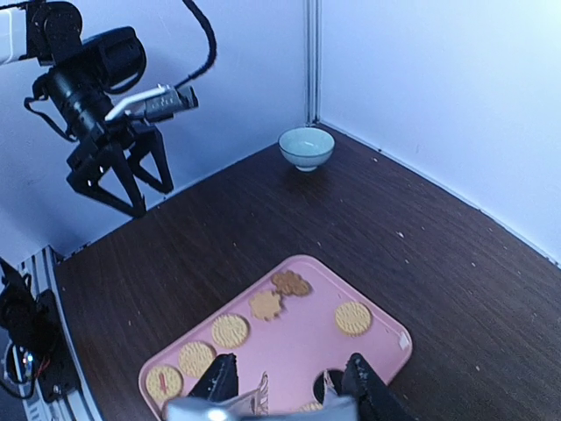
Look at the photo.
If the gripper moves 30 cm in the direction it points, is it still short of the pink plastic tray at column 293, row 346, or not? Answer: no
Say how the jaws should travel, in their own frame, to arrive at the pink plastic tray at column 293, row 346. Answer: right: 0.8 cm, down: 21.2 cm, forward: 18.7 cm
